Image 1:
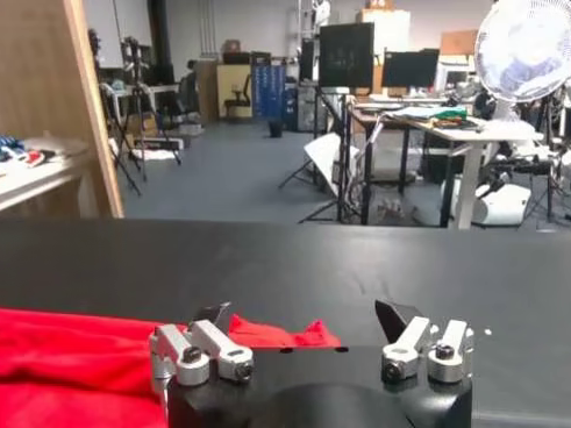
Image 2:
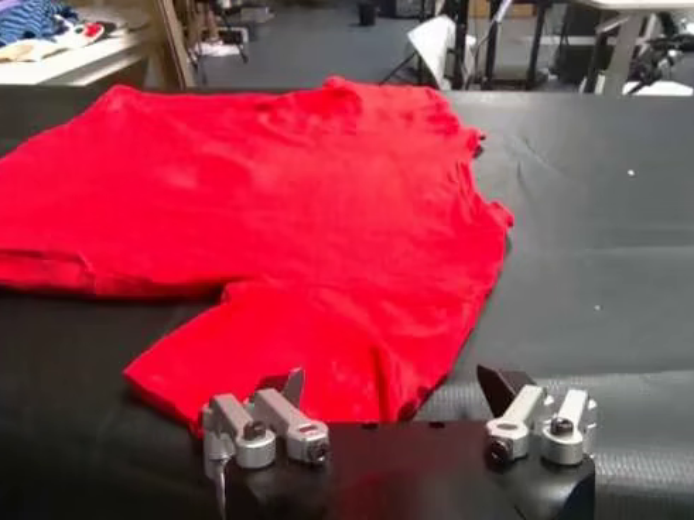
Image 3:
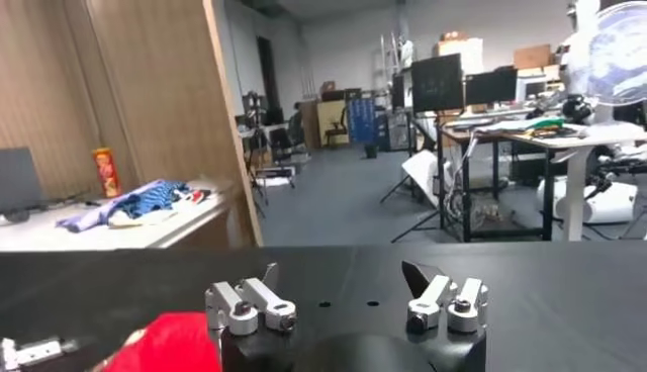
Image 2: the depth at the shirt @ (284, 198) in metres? 0.41 m
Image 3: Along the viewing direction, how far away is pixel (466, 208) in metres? 2.13 m
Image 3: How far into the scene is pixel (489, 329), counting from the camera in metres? 0.37 m
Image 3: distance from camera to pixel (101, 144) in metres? 1.78 m
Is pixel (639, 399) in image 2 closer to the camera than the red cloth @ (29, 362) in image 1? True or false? true
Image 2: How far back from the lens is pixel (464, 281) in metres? 0.30 m
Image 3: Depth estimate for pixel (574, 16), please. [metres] 2.19 m
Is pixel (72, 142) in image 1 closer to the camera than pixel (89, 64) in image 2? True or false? false
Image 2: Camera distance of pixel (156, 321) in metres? 0.30 m
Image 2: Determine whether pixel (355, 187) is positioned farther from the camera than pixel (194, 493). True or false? true
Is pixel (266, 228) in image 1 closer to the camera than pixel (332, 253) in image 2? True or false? false
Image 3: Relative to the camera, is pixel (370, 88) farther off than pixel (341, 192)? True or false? true
